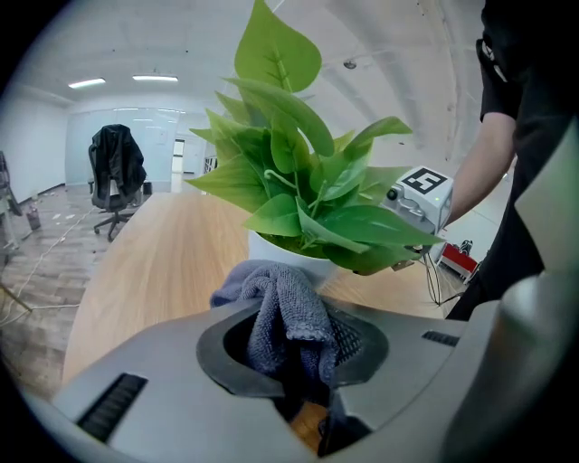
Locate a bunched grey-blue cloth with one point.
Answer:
(282, 303)

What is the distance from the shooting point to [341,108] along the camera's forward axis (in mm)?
3375

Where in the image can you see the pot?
[276, 249]

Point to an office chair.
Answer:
(116, 173)

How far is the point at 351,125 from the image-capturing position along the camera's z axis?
13.701ft
